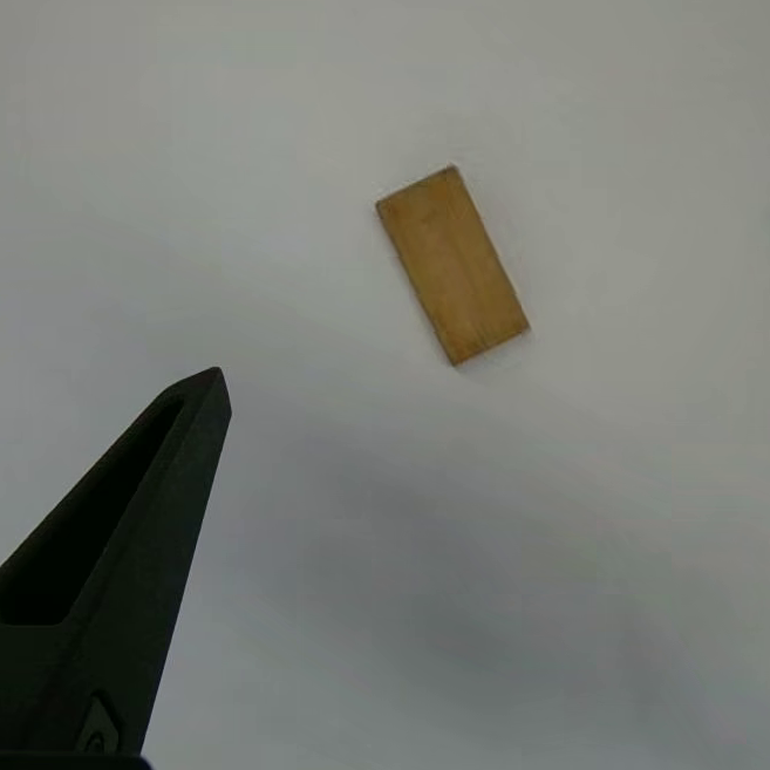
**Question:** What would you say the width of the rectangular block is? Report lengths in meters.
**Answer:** 0.031 meters

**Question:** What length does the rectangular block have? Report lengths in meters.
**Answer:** 0.063 meters

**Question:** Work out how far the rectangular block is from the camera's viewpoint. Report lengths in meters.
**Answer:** 0.267 meters

